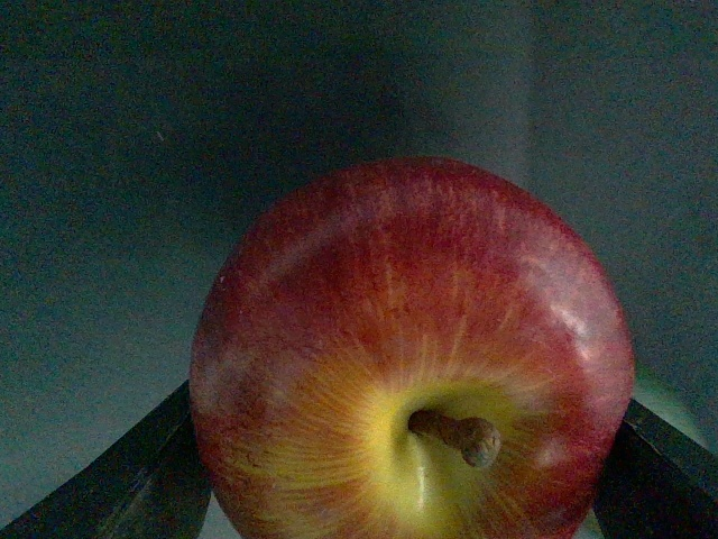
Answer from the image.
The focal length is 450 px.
From the viewpoint of this photo, the red apple near (x=410, y=361) is 0.063 meters away.
Of the surface at (x=275, y=366) and the surface at (x=616, y=56), nearest the camera position is the surface at (x=275, y=366).
Measured from the camera, the surface at (x=442, y=417) is 0.068 meters away.
distance from the red apple near (x=410, y=361) to the surface at (x=616, y=56) is roughly 0.196 meters
